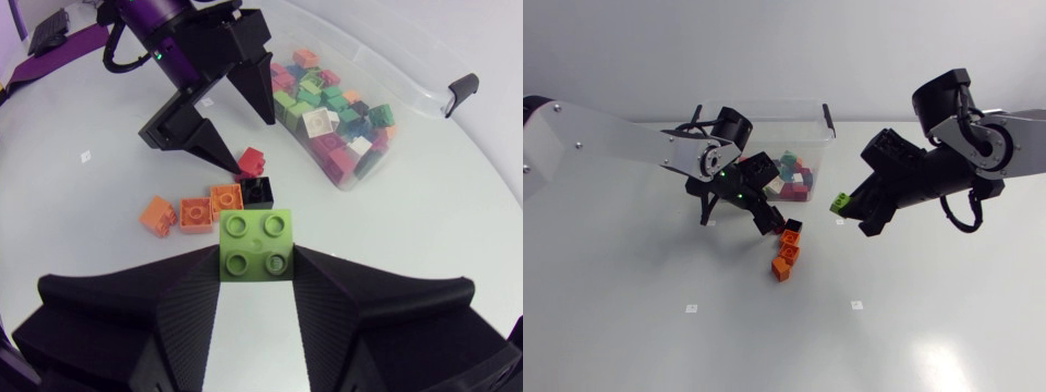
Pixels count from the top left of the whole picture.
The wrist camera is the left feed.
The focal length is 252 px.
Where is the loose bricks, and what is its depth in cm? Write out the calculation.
Pixel: (193, 211)
Edge pixels: (180, 215), (211, 215)
Span in the image = 211 - 180 = 31 px
Physical span ~ 3.2 cm
Depth = focal length * physical span / span in the image = 252 * 3.2 / 31 = 26.0 cm
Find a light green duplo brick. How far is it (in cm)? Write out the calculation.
Pixel: (256, 244)
Edge pixels: (255, 209), (257, 281)
Span in the image = sqrt((257 - 255)**2 + (281 - 209)**2) = 72 px
Physical span ~ 2.9 cm
Depth = focal length * physical span / span in the image = 252 * 2.9 / 72 = 10.1 cm
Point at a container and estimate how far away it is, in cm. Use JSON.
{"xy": [436, 110], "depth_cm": 13.9}
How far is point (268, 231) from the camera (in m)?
0.098
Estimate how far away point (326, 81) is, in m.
0.217
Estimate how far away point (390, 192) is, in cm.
30.5
